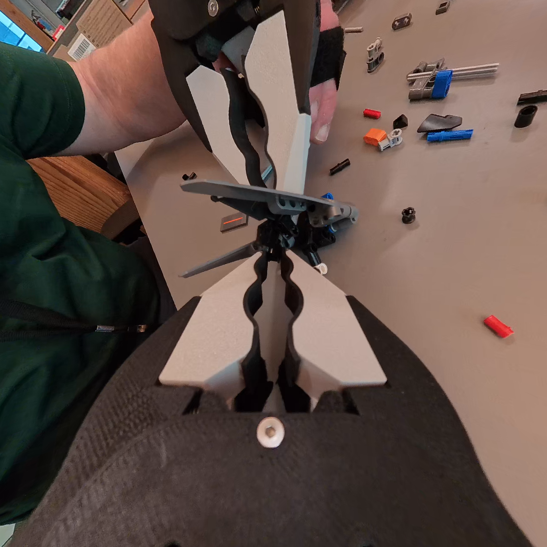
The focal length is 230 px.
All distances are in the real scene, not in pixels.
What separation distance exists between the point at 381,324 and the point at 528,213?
111mm

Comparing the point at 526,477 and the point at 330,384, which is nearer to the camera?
the point at 330,384

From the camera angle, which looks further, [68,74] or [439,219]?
[68,74]

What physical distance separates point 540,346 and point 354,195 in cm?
12.9

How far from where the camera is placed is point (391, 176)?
0.164 metres

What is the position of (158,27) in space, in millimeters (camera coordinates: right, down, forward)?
(-65, -140, 130)

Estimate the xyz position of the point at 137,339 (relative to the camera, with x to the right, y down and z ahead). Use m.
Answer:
(-0.169, 0.082, 0.284)

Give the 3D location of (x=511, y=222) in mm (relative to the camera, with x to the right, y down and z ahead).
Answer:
(125, -27, 120)

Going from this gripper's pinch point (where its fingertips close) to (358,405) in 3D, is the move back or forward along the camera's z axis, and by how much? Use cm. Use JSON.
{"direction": "back", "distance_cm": 9.4}

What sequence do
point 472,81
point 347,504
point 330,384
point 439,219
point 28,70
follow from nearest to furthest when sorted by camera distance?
point 347,504, point 330,384, point 439,219, point 472,81, point 28,70

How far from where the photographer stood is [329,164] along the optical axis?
197 millimetres

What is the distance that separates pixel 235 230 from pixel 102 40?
0.770 meters

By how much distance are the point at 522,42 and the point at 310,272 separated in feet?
0.704

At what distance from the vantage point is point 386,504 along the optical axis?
40 mm

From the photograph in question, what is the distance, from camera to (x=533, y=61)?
143 millimetres

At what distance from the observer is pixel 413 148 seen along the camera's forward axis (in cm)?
16.3

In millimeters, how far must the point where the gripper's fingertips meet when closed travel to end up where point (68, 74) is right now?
361

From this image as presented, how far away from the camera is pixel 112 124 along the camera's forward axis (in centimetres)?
31.5

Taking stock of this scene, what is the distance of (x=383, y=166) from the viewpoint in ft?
0.556

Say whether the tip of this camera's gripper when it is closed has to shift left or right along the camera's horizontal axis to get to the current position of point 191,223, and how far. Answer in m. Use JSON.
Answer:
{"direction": "left", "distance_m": 0.097}

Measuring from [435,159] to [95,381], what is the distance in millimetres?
362

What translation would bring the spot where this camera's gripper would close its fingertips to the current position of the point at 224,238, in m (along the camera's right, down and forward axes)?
(-0.050, -0.020, 0.078)

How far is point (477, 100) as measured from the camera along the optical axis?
0.152 meters

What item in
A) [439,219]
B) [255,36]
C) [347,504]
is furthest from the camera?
[439,219]

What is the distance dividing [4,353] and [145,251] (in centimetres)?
24.1

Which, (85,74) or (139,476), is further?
(85,74)

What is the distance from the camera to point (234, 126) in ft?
0.456
